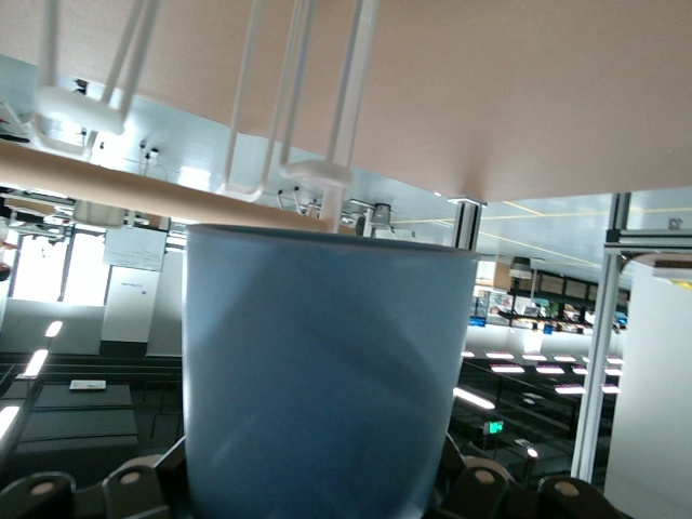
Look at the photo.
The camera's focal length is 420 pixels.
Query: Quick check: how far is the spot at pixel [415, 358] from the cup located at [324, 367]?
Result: 2.1 centimeters
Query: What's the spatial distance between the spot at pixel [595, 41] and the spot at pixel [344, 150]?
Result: 19.8 centimeters
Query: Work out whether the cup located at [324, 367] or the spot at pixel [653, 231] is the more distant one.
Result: the spot at pixel [653, 231]
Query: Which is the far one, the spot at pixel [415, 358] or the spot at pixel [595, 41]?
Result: the spot at pixel [595, 41]
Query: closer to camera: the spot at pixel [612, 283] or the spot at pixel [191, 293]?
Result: the spot at pixel [191, 293]
